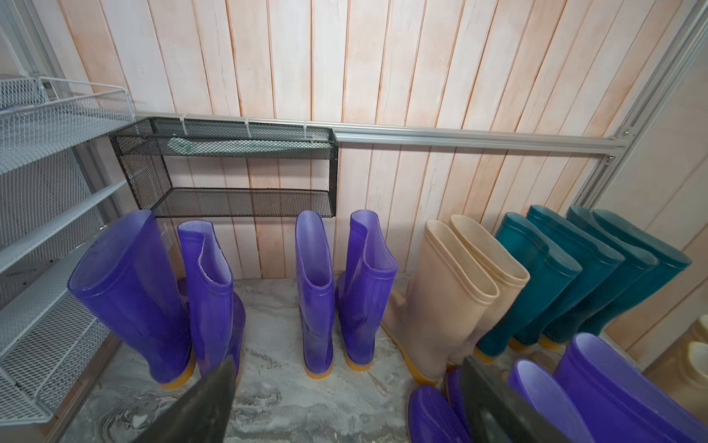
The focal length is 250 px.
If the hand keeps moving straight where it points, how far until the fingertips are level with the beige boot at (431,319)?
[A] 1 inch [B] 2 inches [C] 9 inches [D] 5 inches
[C]
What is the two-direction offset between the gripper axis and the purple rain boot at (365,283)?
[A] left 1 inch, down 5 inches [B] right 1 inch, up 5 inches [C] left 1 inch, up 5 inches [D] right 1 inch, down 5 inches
[D]
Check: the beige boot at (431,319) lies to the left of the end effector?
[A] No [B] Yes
[A]
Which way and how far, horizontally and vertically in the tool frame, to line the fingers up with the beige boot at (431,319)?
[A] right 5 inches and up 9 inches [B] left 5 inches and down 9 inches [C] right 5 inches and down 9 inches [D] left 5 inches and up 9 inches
[C]
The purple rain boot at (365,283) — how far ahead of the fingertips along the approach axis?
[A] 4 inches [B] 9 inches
[B]
